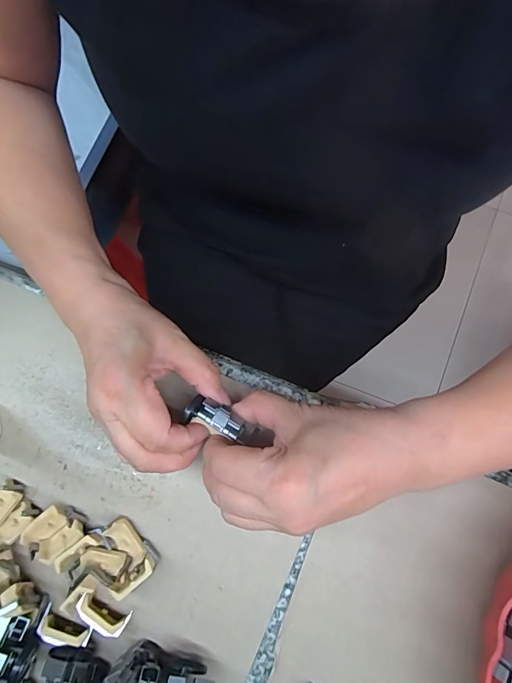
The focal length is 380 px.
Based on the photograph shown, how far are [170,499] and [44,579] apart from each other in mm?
102

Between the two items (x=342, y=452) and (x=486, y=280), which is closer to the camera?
(x=342, y=452)

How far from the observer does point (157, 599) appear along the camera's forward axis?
260 millimetres

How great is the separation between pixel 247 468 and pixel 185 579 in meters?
0.127

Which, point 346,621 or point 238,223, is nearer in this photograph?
point 346,621

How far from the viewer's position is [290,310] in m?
0.421

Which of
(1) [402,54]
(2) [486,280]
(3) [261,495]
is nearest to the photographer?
(1) [402,54]

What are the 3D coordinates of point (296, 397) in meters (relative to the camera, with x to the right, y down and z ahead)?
(0.029, 0.040, 0.273)

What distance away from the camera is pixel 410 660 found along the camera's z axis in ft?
0.809

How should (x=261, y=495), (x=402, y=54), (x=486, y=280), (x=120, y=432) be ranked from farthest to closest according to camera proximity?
(x=486, y=280) → (x=120, y=432) → (x=261, y=495) → (x=402, y=54)

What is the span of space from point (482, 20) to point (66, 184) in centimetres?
25.2

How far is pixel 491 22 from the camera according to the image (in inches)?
5.15

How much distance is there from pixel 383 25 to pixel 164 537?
0.998ft

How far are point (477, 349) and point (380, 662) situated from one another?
3.097ft

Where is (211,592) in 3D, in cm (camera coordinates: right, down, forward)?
(-3.0, 17.1, 25.9)

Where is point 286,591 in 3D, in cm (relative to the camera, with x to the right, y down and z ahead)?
(2.0, 16.9, 25.7)

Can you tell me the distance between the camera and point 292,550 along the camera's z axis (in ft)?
0.856

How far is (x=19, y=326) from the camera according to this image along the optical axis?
28.9 centimetres

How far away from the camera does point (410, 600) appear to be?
249 millimetres

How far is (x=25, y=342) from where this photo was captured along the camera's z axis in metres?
0.286

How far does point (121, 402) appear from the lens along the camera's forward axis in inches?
8.09

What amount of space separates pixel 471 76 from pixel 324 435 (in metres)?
0.168

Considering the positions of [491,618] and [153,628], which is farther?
[153,628]
